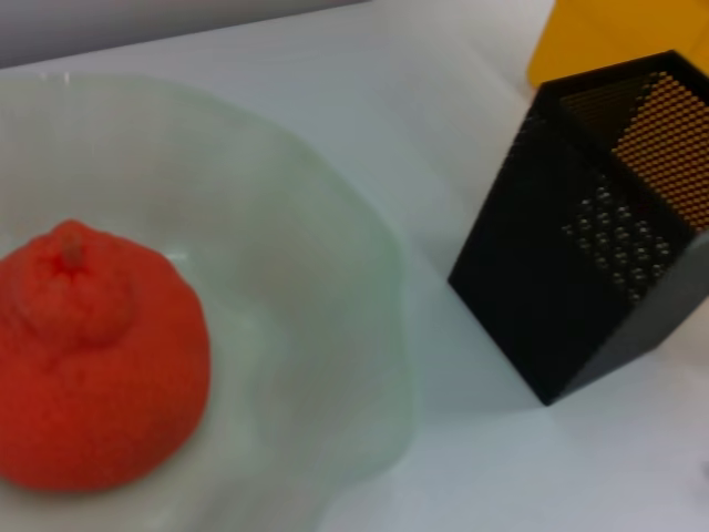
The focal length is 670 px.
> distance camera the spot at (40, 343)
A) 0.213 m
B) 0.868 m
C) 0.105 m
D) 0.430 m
A
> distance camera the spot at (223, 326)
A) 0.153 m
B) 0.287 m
B
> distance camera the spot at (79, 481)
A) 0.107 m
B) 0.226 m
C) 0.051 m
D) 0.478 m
B
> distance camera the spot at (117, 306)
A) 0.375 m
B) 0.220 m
B
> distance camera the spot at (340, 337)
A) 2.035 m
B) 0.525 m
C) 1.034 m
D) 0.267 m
D
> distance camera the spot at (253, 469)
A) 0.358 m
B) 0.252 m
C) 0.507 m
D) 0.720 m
B
